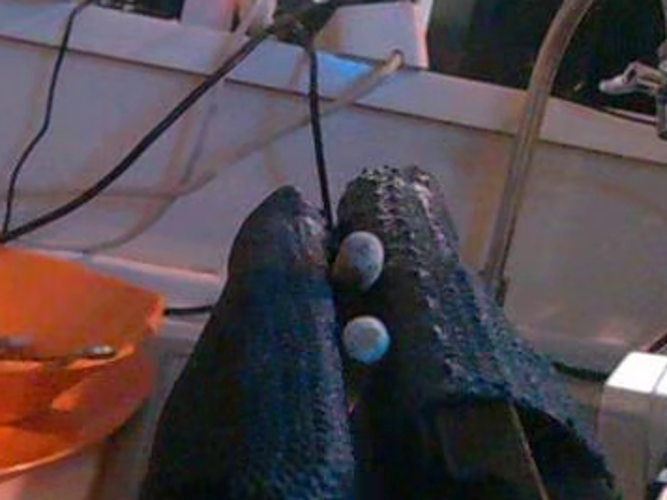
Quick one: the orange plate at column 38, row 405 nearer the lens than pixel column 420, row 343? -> No.
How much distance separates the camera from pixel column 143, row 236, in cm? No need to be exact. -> About 62 cm.
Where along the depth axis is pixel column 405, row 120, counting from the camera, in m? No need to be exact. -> About 0.62 m.
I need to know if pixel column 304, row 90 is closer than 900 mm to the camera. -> Yes.
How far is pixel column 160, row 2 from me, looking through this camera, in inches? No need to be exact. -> About 25 in.
